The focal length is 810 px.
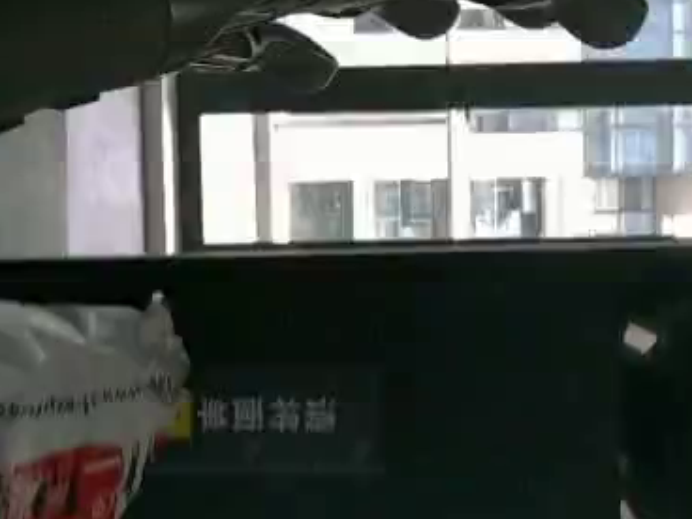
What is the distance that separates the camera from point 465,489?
36.4 centimetres

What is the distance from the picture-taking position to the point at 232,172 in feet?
8.653

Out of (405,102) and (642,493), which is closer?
(642,493)

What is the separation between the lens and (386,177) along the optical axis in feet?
8.284

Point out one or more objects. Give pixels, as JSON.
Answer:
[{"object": "parcel", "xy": [36, 418]}]

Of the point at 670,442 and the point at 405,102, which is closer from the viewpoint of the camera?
the point at 670,442

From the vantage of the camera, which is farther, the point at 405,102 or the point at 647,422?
the point at 405,102

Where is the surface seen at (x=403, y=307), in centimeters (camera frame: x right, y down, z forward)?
(2.7, 2.1, 36.4)

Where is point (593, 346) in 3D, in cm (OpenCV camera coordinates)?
(11.0, 3.9, 35.0)

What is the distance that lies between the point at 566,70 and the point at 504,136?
0.275 meters

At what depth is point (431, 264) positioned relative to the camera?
14.20 inches

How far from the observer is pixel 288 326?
0.374m

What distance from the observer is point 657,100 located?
2332mm

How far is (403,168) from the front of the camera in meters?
2.511

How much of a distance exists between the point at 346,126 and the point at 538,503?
7.345 ft

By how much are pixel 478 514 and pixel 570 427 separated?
2.26 inches

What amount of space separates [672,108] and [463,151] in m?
0.651

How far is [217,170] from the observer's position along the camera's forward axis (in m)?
2.646
